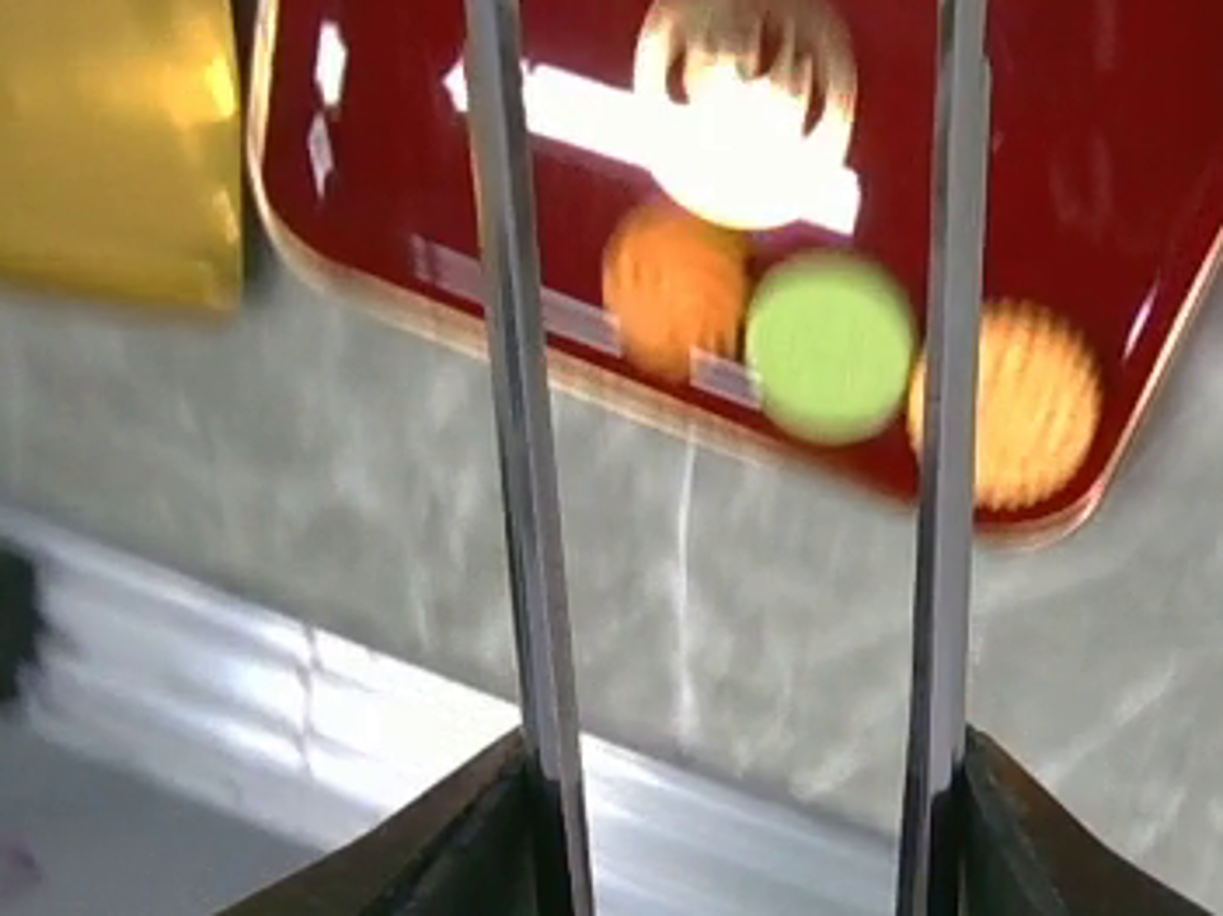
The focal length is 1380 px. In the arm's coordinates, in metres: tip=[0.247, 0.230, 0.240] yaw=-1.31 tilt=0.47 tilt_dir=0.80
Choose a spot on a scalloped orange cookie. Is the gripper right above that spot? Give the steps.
Scalloped orange cookie: pixel (1036, 370)
Where the gripper would land: (1011, 266)
Offset right in the image ~ 0.008 m
Offset up in the image ~ -0.023 m
Image right, in the arm's axes = (cos(yaw), sin(yaw)) = (cos(-1.31), sin(-1.31)) = (0.258, -0.966)
Image up, in the arm's axes = (-sin(yaw), cos(yaw)) = (0.966, 0.258)
Move = offset right * image right + offset up * image up = 0.008 * (0.258, -0.966) + (-0.023) * (0.966, 0.258) = (-0.020, -0.014) m
New position = tip + move = (0.247, 0.230) + (-0.020, -0.014) = (0.227, 0.216) m
Length of the move = sqrt((-0.020)**2 + (-0.014)**2) = 0.024 m
Lined up (within 0.02 m)? 0.024 >= 0.02, so no
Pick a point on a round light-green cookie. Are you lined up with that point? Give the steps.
Round light-green cookie: pixel (827, 318)
Where the gripper would land: (1011, 266)
Offset right in the image ~ -0.045 m
Offset up in the image ~ -0.014 m
Image right, in the arm's axes = (cos(yaw), sin(yaw)) = (cos(-1.31), sin(-1.31)) = (0.258, -0.966)
Image up, in the arm's axes = (-sin(yaw), cos(yaw)) = (0.966, 0.258)
Move = offset right * image right + offset up * image up = -0.045 * (0.258, -0.966) + (-0.014) * (0.966, 0.258) = (-0.025, 0.040) m
New position = tip + move = (0.247, 0.230) + (-0.025, 0.040) = (0.222, 0.270) m
Length of the move = sqrt((-0.025)**2 + 0.040**2) = 0.047 m
Lined up (within 0.02 m)? 0.047 >= 0.02, so no
